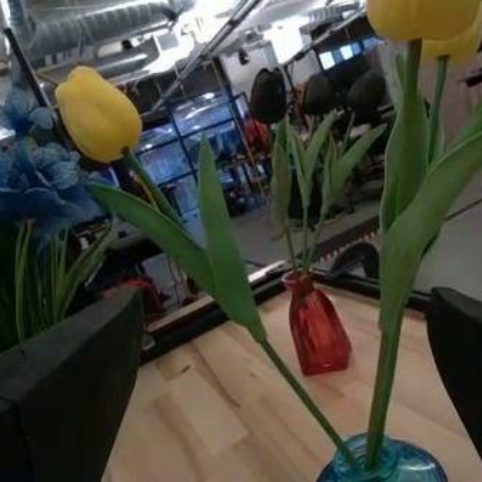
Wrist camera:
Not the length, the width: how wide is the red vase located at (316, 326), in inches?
2.0 inches.
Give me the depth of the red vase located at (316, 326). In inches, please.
19.7 inches.
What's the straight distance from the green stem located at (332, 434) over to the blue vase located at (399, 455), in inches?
1.4 inches.
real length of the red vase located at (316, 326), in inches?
4.1 inches.
